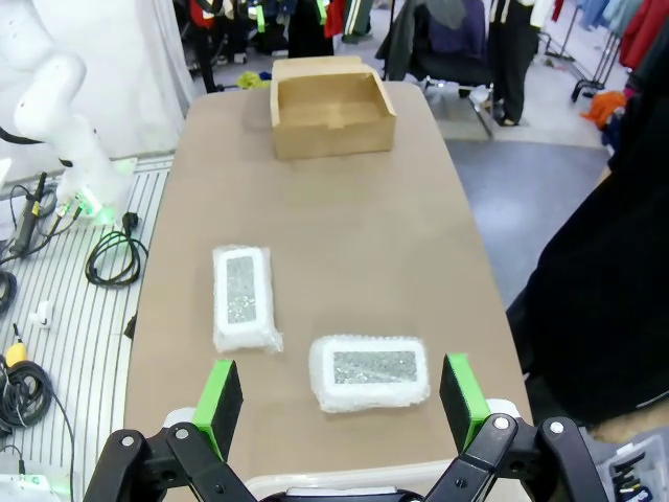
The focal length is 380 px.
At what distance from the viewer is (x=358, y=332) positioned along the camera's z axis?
55.7 centimetres

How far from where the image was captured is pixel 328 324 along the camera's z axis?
56.4 centimetres

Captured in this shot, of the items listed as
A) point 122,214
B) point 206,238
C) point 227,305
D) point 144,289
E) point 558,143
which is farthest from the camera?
point 558,143

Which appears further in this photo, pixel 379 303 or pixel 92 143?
pixel 92 143

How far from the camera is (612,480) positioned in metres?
1.06

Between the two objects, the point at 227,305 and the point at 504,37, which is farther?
the point at 504,37

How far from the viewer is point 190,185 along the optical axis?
2.380 ft

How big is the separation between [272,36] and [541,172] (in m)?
2.20

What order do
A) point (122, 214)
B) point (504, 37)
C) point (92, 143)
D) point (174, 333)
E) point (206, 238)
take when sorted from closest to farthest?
1. point (174, 333)
2. point (206, 238)
3. point (92, 143)
4. point (122, 214)
5. point (504, 37)

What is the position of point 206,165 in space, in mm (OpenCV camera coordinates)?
(-270, -195, 754)

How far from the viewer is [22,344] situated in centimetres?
63.3

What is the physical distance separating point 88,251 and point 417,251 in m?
0.76

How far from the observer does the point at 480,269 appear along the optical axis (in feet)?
2.02

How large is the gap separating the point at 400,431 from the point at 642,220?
435 millimetres

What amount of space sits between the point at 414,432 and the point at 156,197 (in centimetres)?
79.5

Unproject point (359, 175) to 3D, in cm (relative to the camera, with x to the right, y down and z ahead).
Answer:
(4.7, -16.4, 73.5)

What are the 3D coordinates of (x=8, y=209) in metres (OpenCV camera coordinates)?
(-1.038, -0.157, 0.885)

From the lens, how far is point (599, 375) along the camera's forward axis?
0.50m

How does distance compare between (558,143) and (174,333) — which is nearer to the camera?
(174,333)

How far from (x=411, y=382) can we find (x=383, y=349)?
56 millimetres

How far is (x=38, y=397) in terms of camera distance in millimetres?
580

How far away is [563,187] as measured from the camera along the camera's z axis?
6.700ft

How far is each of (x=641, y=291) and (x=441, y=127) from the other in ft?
6.75
